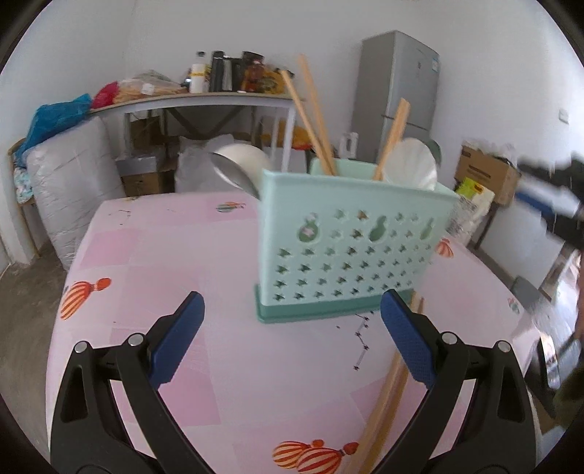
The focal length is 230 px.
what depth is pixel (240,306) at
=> 8.8 in
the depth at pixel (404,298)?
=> 9.2 in
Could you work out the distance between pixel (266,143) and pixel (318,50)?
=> 47.5 in
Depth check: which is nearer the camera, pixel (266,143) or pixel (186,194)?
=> Pixel (186,194)
